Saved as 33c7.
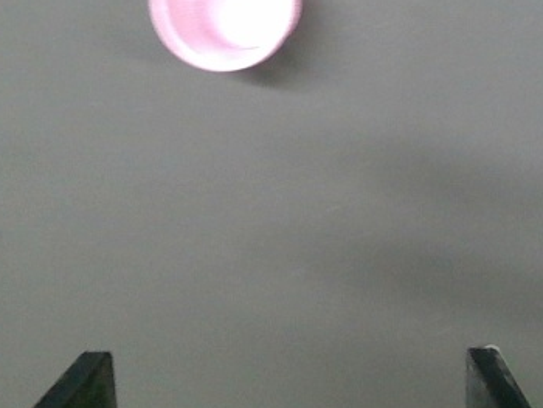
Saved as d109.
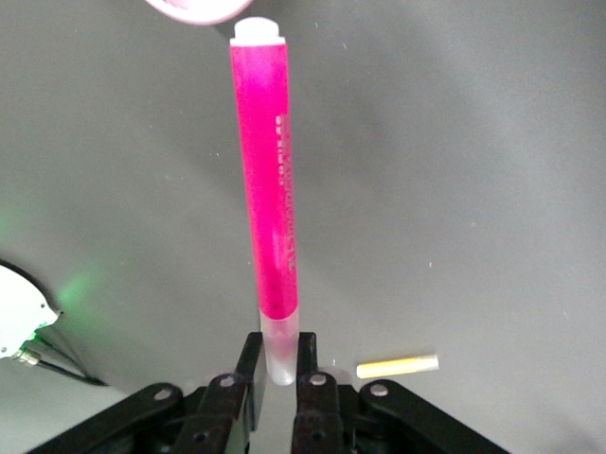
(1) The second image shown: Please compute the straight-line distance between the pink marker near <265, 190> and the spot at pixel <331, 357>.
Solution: About 53.8 cm apart.
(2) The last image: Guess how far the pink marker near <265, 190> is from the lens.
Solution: Looks like 9.7 cm.
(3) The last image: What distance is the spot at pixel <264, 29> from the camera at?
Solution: 8.1 cm.
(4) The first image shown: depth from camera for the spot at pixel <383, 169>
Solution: Estimated at 51.2 cm.
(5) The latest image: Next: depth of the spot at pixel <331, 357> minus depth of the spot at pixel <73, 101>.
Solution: 23.4 cm more distance.
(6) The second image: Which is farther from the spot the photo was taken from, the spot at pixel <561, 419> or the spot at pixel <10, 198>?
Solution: The more distant is the spot at pixel <561, 419>.
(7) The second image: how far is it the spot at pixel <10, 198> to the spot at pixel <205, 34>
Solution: Around 34.7 cm.
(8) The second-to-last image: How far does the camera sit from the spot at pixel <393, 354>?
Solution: I'd say 57.0 cm.
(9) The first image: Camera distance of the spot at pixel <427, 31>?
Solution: I'd say 46.9 cm.
